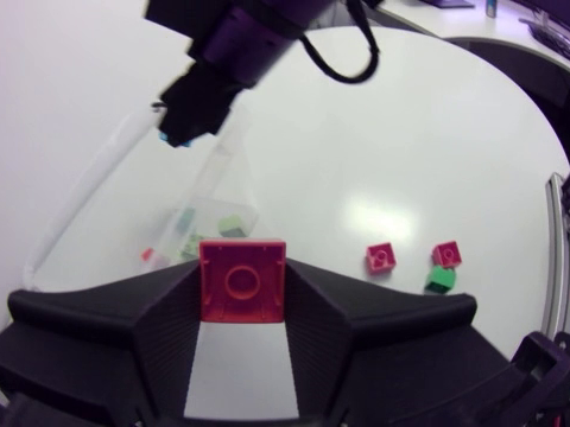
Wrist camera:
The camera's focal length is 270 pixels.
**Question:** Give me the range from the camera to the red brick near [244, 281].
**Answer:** 9.8 cm.

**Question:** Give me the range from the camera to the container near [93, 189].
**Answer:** 50.1 cm.

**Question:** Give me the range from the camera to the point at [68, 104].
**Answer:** 37.7 cm.

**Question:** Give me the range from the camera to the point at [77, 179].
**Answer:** 46.0 cm.

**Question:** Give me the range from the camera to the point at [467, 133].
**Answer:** 41.0 cm.

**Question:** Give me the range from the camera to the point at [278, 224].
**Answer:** 38.5 cm.

